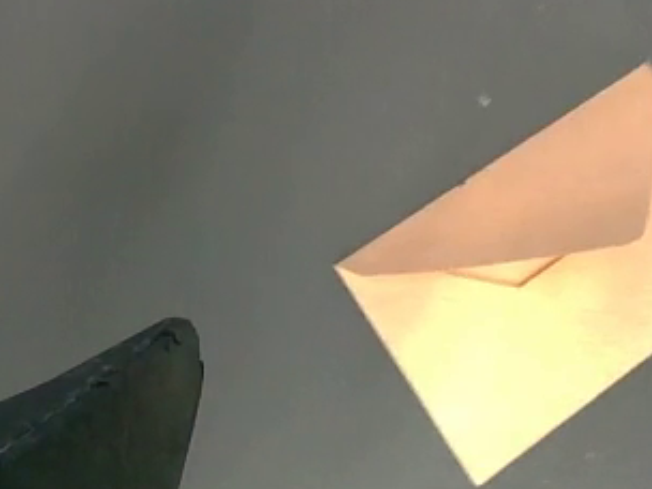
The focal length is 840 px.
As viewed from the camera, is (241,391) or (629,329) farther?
(629,329)

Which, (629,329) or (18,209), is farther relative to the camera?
(629,329)

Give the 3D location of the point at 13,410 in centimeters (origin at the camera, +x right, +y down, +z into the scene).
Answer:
(-3.7, 2.0, 10.6)

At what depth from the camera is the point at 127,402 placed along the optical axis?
12.0 cm

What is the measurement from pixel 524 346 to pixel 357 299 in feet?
0.24

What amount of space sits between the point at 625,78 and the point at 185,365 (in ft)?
0.91

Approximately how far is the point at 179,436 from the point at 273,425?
19.4 centimetres

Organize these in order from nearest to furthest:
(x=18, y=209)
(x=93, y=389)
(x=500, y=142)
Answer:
(x=93, y=389), (x=18, y=209), (x=500, y=142)

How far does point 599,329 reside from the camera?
352mm

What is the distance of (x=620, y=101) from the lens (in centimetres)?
35.3

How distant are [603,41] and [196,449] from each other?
0.782 ft

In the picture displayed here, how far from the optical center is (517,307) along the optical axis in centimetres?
34.6

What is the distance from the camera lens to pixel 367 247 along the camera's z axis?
0.34m

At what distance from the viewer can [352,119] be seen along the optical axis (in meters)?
0.34

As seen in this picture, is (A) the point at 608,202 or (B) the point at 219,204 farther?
(A) the point at 608,202

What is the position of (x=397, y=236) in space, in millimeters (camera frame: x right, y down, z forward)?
(30, -3, 338)

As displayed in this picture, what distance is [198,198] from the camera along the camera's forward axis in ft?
1.07

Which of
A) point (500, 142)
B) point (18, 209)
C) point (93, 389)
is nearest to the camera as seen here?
point (93, 389)

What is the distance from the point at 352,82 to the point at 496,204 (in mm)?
78

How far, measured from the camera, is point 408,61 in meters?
0.34

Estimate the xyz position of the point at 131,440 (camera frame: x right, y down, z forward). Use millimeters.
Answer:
(-27, 27, 121)

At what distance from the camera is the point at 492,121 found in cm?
34.4

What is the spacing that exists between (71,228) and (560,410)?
209mm
